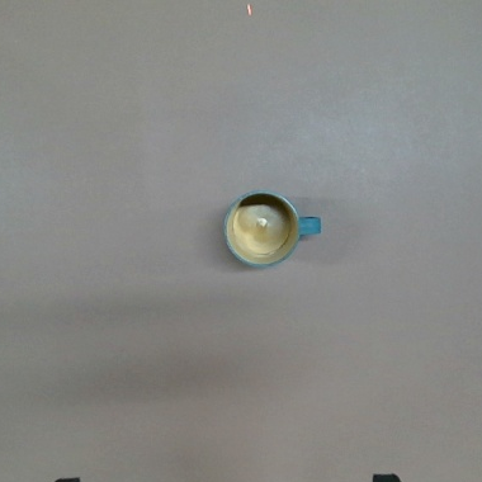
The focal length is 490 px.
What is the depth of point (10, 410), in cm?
66.8
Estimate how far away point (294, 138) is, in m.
0.594
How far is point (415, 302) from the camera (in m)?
0.631
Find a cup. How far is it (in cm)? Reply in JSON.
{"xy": [264, 227], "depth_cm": 61.3}
